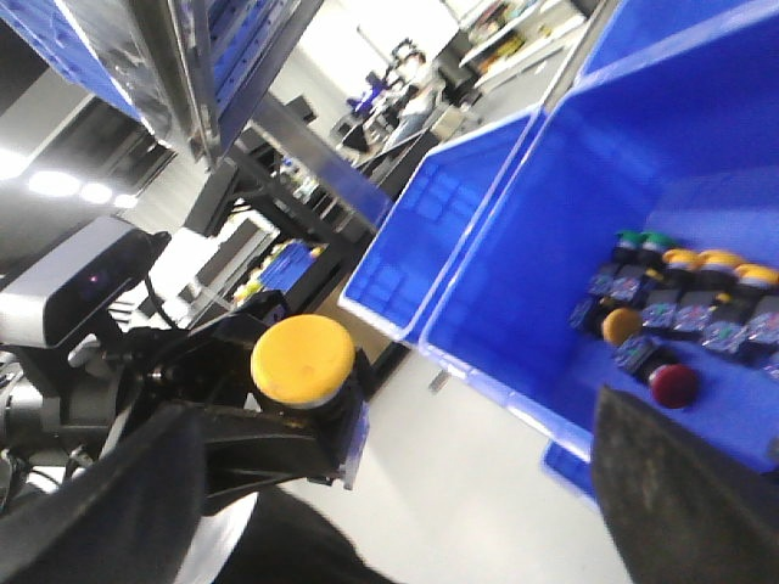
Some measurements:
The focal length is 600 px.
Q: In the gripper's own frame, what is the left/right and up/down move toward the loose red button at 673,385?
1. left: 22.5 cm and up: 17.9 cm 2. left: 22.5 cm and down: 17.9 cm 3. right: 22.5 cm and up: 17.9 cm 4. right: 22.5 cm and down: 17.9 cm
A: 4.
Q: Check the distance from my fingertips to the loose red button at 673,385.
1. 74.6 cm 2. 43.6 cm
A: 2.
